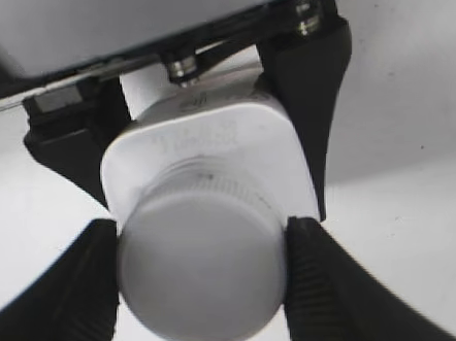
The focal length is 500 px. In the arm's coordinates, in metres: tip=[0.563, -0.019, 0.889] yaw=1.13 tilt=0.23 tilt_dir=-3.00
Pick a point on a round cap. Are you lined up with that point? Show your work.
Round cap: pixel (201, 274)
Spot straight below the gripper: (204, 257)
Gap right in the picture ≈ 0.001 m
Gap up in the picture ≈ 0.000 m
Picture right, in the arm's axes = (cos(yaw), sin(yaw)) = (cos(1.13), sin(1.13)) = (0.427, 0.904)
Picture up, in the arm's axes = (-sin(yaw), cos(yaw)) = (-0.904, 0.427)
Move = gap right × picture right + gap up × picture up = 0.001 × (0.427, 0.904) + 0.000 × (-0.904, 0.427) = (0.000, 0.001) m
Goal = tip + move = (0.563, -0.019) + (0.000, 0.001) = (0.563, -0.018) m
Length of the move = √(0.000² + 0.001²) = 0.001 m
Lined up (within 0.02 m)? 0.001 < 0.02, so yes
